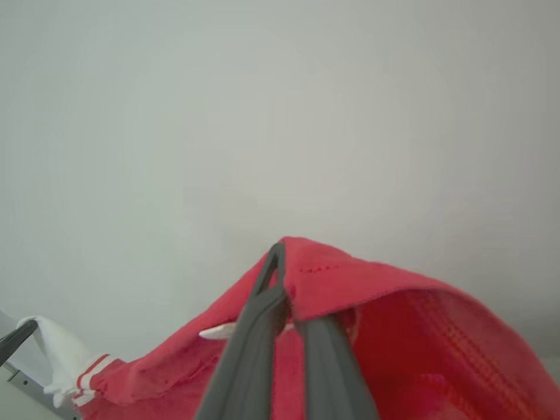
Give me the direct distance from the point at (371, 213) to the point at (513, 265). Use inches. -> 6.5 in or so.
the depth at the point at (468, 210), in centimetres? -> Around 29.0 cm.
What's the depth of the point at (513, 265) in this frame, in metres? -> 0.303 m.
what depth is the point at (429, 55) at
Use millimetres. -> I'd estimate 234 mm.
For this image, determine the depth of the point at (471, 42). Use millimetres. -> About 218 mm.
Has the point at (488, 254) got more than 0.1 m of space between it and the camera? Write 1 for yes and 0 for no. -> 1
